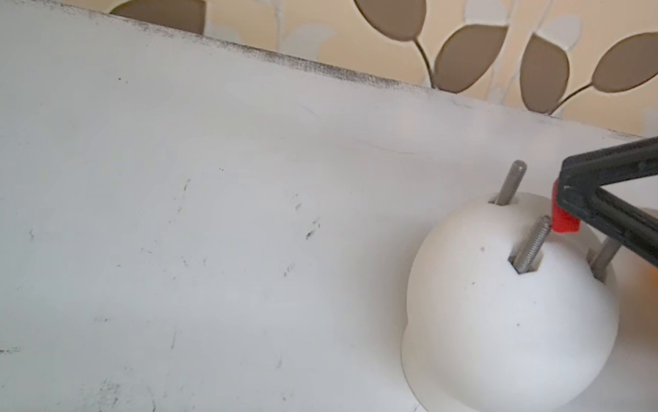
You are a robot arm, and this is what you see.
The distance between the camera and point (546, 233) comes out to 0.213 meters.
Point (529, 29) and point (547, 11) are 0.027 meters apart.
The distance between the camera and point (117, 247) comes out to 0.331 meters.
Taking depth into account, point (203, 282) and point (117, 247) are 0.057 meters apart.
The depth of point (424, 226) is 0.398 meters.
In this image, the depth of point (320, 89) is roughly 0.537 meters.
In camera coordinates, point (203, 282) has a depth of 0.321 meters.
